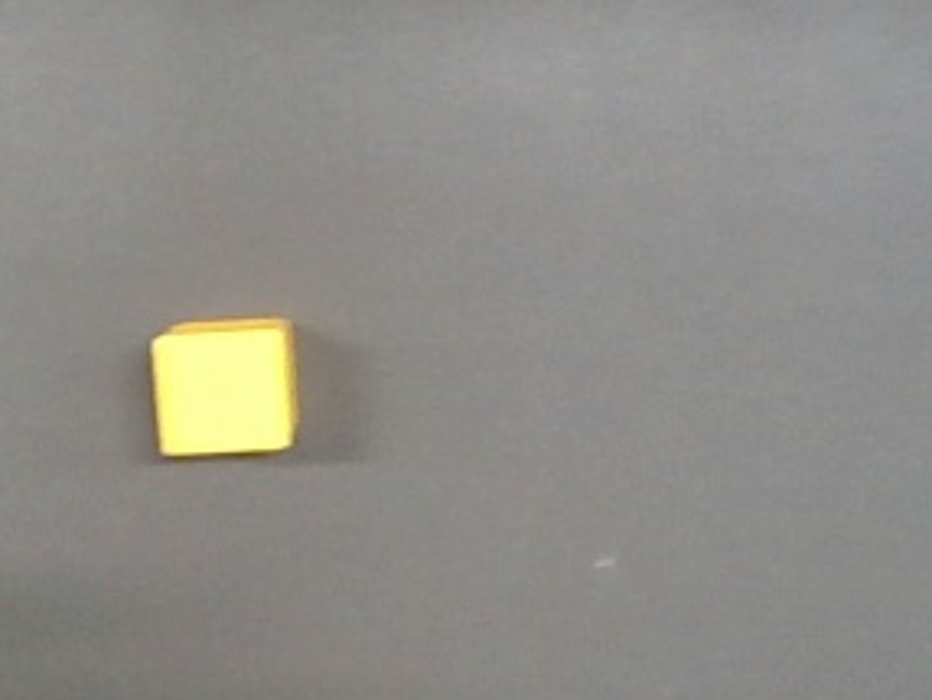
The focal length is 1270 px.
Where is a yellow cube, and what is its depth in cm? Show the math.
Location: (219, 376)
Opposite edges: (154, 387), (294, 387)
Span in pixels = 294 − 154 = 140 px
Physical span ≈ 5.7 cm
Distance = focal length × physical span / span in pixels = 1270 × 5.7 / 140 = 51.7 cm
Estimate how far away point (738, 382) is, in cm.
55.6
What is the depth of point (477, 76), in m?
0.537
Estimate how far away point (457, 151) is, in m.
0.543
